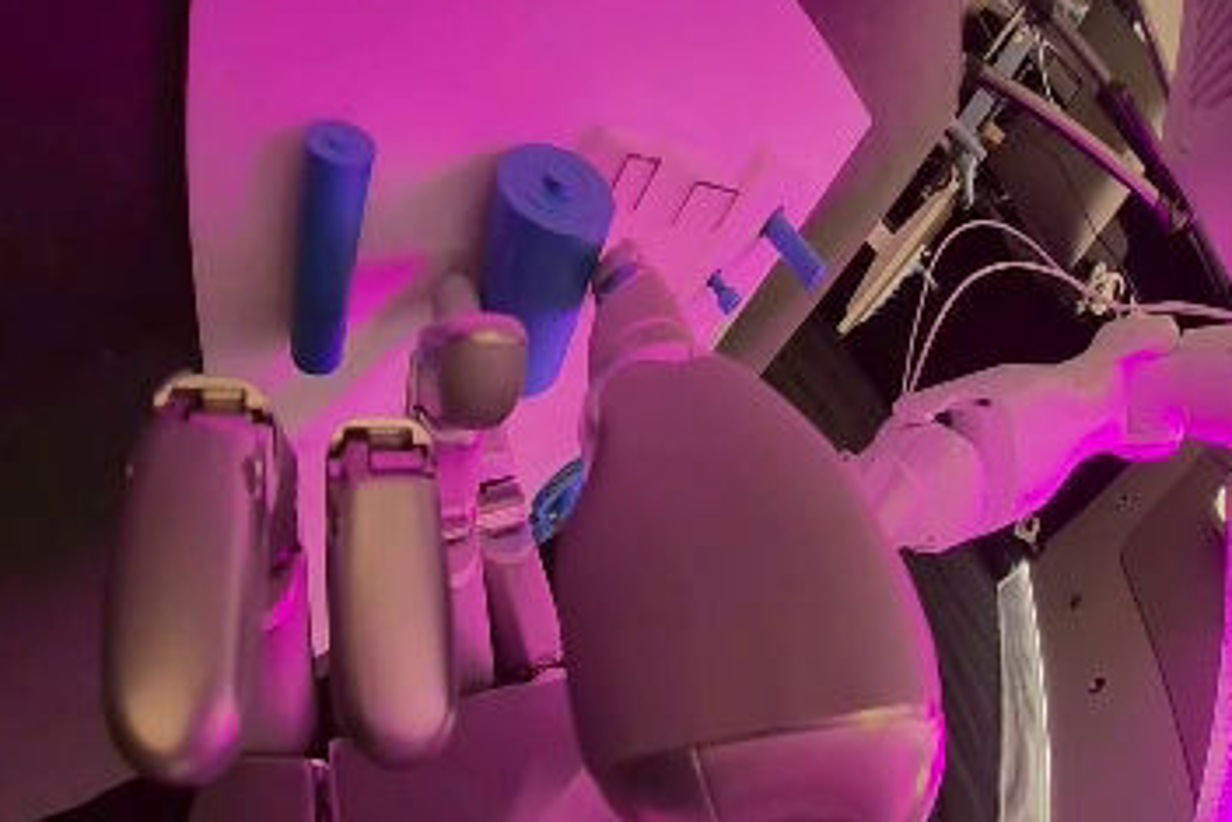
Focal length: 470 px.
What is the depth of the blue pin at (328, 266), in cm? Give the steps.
True size ≈ 5.0 cm
Endpoints: (321, 376), (339, 125)
Size in the image = √((339 - 321)² + (376 - 125)²) = 252 px
Distance = focal length × true size / size in the image = 470 × 5.0 / 252 = 9.3 cm
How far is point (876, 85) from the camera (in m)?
0.259
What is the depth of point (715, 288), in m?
0.266
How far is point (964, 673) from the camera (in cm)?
149.9
